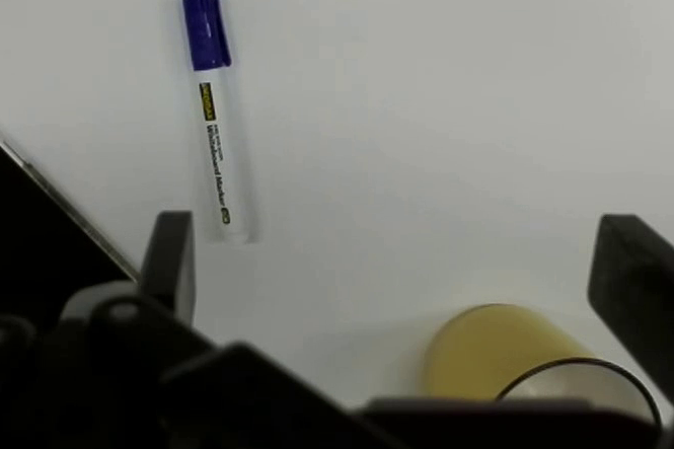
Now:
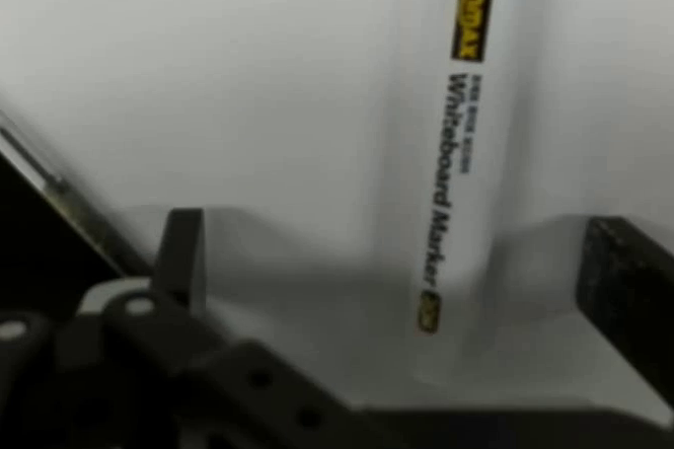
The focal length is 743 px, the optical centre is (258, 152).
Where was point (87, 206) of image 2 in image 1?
[42, 176]
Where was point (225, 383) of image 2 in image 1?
on the gripper
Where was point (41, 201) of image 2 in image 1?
[21, 171]
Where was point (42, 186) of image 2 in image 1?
[25, 168]
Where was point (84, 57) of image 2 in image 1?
[40, 112]
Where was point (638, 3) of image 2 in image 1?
[258, 94]
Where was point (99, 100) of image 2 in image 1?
[46, 130]
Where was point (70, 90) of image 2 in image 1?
[33, 125]
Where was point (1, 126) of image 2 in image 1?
[3, 140]
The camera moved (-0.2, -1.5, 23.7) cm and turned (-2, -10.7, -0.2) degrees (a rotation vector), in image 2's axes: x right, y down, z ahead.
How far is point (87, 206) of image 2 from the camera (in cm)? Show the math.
Match in image 1: (42, 176)
Lens distortion: small
With the camera's turn undone = (42, 176) rotated by (2, 10.7, 0.2) degrees = (186, 149)
Parallax in x = 186 - 87 = 99 px
Pixels from centre = 186 - 258 = -72 px
Depth = (focal length * move right - pixels from centre * move ahead) / parallax = (743 * (-0.2) - (-72) * 23.7) / 99 = (-148.6 - (-1706.4)) / 99 = 1557.8 / 99 = 15.7 cm
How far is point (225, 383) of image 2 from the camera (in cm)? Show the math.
Match in image 1: it moves with the camera, so can't triangulate
Depth ≈ 9.0 cm
